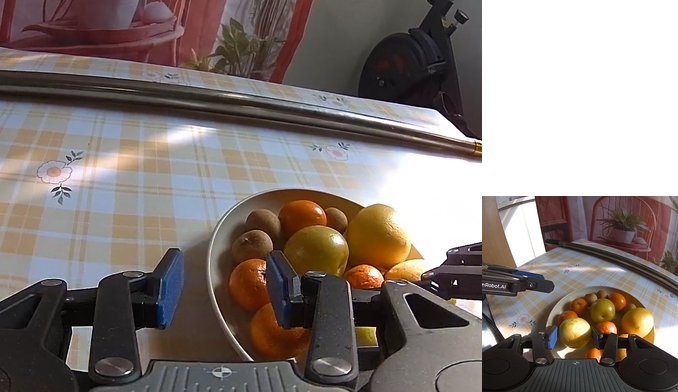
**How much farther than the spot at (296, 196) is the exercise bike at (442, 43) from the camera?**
79.8 cm.

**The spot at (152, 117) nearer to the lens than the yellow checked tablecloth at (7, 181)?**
No.

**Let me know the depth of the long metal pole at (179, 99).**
40.6 cm.

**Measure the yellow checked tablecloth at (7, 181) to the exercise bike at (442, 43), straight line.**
136.8 cm.

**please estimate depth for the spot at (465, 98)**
124.0 cm.

